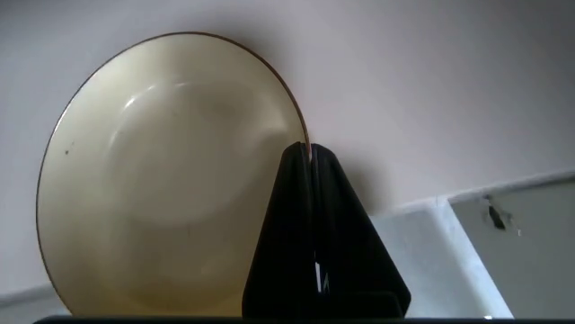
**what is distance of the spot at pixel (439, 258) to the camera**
15.9in

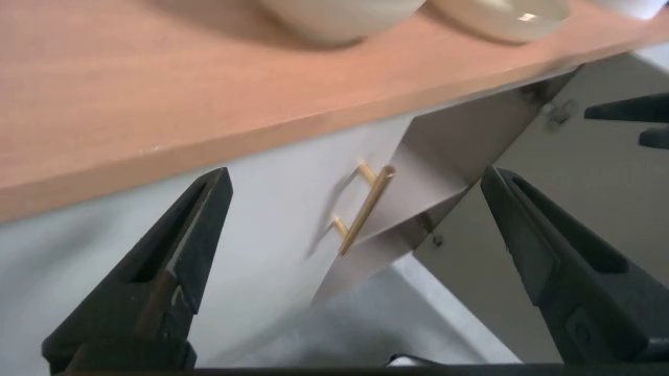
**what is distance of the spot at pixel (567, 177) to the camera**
23.1in

